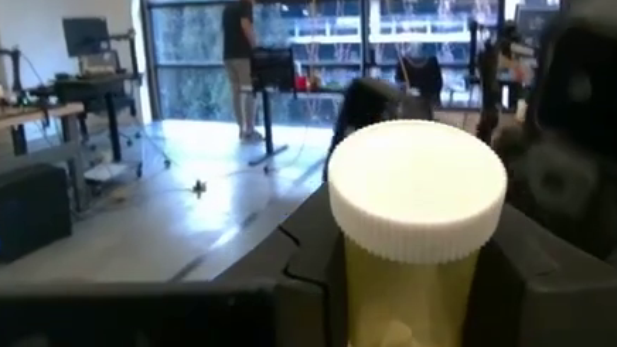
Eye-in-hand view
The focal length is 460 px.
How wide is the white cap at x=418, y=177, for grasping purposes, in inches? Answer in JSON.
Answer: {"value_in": 1.0}
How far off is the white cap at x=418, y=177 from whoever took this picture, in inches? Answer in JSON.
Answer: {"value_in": 2.7}
